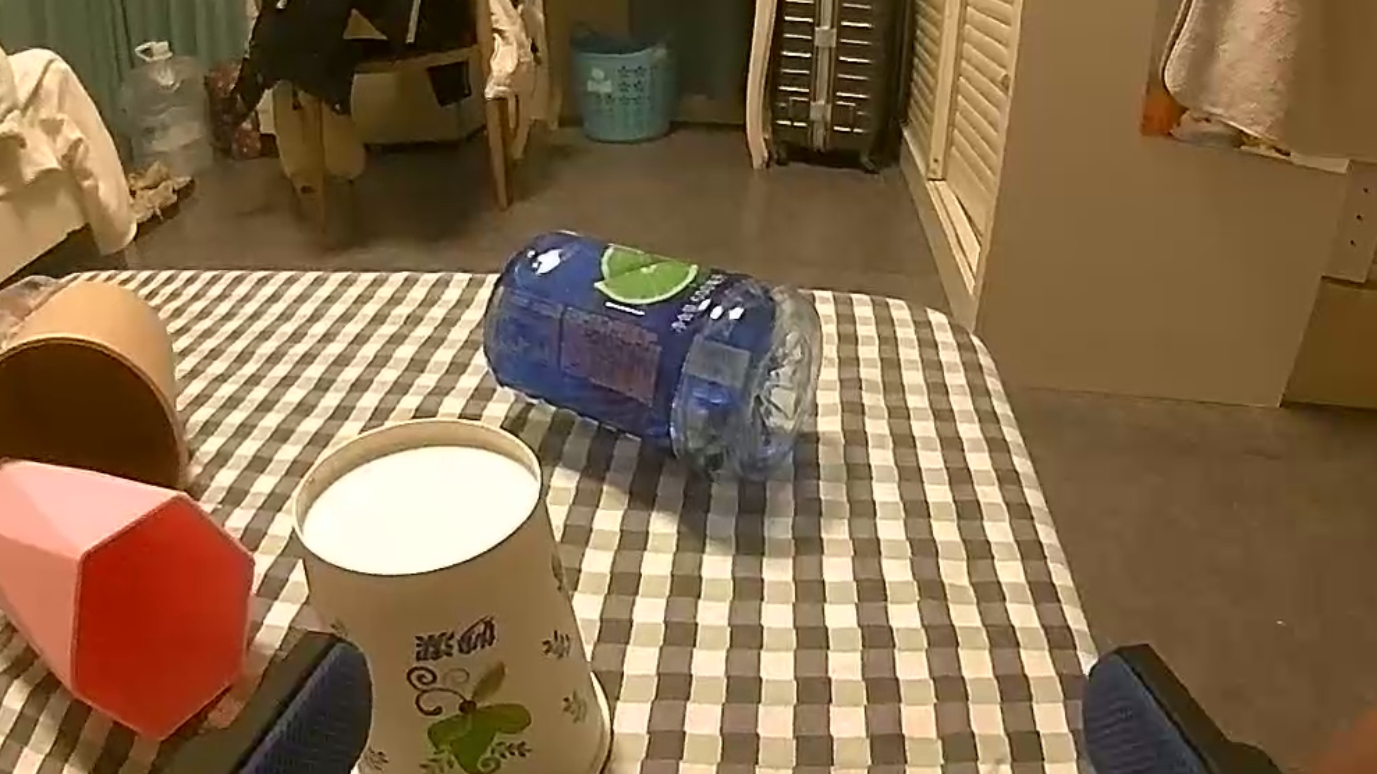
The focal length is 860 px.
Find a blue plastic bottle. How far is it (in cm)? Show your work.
Position in the image: (680, 357)
Endpoints: (630, 433), (676, 261)
Span in the image = √((676 - 630)² + (433 - 261)²) = 178 px
Actual span ≈ 6.1 cm
Distance from the camera = focal length · actual span / span in the image = 860 · 6.1 / 178 = 29.5 cm
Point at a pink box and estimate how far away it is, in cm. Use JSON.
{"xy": [116, 577], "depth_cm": 17.0}
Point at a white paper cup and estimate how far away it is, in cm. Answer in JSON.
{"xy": [425, 532], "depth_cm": 15.8}
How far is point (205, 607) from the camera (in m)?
0.20
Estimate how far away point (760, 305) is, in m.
0.28
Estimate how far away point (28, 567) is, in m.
0.17
